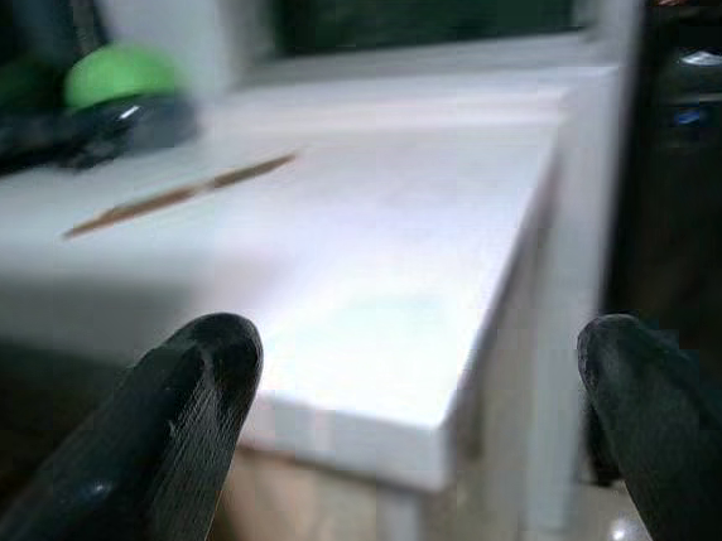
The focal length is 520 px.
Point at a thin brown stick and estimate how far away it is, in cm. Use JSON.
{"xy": [181, 196], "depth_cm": 50.0}
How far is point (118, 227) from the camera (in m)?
0.450
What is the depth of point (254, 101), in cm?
82.7
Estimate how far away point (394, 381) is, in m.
0.233
